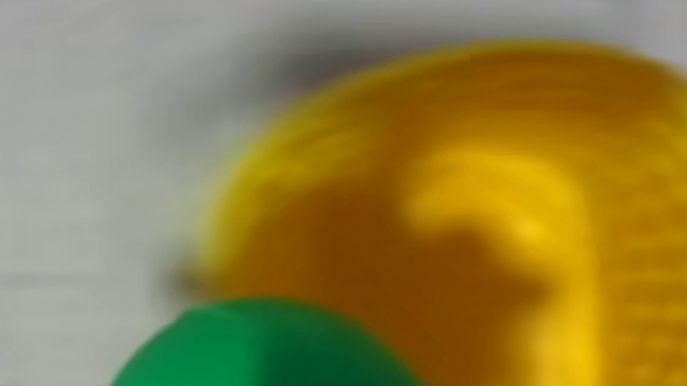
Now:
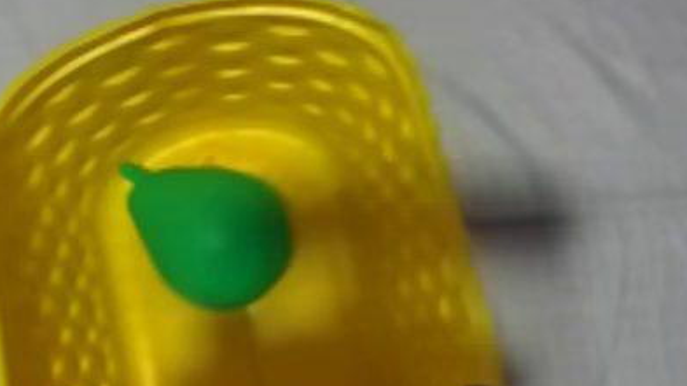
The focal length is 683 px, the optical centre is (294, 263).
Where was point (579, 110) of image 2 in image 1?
out of view
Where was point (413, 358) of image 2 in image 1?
out of view
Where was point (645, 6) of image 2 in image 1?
out of view
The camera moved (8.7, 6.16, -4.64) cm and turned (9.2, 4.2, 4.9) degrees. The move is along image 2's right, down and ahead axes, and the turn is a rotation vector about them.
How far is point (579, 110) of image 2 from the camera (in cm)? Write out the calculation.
In image 1: out of view, so can't triangulate
Estimated depth ≈ 33.8 cm
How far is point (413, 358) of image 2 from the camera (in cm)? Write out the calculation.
In image 1: out of view, so can't triangulate
Estimated depth ≈ 28.6 cm
